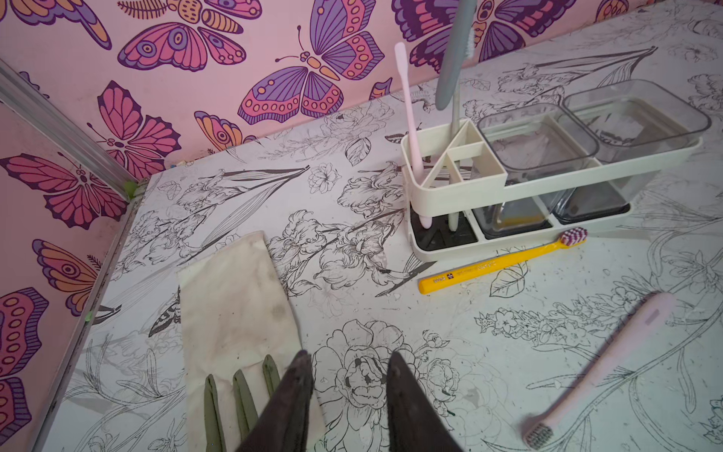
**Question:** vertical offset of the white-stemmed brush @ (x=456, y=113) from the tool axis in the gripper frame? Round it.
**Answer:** Up: 6 cm.

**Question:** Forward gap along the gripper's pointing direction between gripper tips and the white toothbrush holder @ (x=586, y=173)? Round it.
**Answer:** 14 cm.

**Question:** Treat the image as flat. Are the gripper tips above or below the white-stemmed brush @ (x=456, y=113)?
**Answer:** Below.

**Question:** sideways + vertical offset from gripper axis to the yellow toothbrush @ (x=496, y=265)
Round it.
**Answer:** Right: 16 cm, then down: 7 cm.

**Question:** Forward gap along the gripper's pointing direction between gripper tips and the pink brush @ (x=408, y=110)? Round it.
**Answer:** 20 cm.

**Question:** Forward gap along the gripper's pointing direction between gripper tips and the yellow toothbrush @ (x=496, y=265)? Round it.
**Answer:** 16 cm.

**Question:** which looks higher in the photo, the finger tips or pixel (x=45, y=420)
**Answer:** The finger tips.

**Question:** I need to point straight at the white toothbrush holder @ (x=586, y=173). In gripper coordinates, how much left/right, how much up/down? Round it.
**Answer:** Right: 19 cm, then up: 3 cm.

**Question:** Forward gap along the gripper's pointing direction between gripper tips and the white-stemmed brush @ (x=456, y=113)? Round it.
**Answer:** 21 cm.

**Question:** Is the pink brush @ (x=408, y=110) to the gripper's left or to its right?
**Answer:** Right.

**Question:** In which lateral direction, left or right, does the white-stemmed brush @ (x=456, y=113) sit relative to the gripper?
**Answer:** Right.

